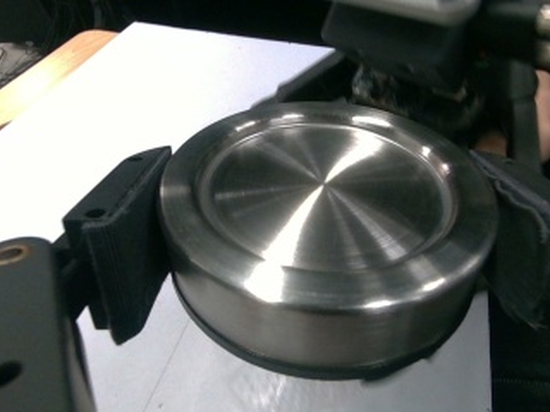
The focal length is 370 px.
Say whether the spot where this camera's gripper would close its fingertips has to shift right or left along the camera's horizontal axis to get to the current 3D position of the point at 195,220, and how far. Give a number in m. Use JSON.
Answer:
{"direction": "left", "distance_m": 0.028}

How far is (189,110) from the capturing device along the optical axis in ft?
1.42

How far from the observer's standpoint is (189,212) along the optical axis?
0.08 m

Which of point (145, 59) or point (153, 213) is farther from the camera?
point (145, 59)

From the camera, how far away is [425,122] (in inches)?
5.24

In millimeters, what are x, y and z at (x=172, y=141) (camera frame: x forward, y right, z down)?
(397, -107, -68)

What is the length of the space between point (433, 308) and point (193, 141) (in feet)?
0.23

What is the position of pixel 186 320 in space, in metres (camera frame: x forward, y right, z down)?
(0.268, -0.063, 0.081)

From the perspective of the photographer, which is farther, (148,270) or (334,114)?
(334,114)

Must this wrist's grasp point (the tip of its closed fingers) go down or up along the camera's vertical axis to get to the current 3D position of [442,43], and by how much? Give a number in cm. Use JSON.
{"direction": "up", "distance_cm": 3.8}

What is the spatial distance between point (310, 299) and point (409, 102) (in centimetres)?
9.7

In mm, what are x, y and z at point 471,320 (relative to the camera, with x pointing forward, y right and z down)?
(254, 138, 80)

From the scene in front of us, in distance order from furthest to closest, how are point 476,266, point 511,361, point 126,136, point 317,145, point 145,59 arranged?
point 145,59, point 126,136, point 511,361, point 317,145, point 476,266

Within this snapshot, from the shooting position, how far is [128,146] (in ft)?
1.30

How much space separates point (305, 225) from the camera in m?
0.08

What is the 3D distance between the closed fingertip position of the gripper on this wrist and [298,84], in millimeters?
73

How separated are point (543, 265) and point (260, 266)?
5.8 centimetres

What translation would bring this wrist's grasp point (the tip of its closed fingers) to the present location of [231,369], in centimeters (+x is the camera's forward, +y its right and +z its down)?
(13.6, -3.9, 11.1)

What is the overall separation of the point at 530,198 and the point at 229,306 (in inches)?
2.67

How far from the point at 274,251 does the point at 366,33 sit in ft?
0.23

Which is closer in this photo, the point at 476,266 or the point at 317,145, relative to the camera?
the point at 476,266

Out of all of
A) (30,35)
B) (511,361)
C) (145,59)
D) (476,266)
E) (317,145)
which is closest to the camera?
(476,266)

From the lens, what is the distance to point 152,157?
0.322ft

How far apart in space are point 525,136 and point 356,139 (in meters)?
0.06

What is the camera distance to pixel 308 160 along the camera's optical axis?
9.8cm

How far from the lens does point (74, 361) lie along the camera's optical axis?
0.05 m

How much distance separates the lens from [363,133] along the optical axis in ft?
0.34
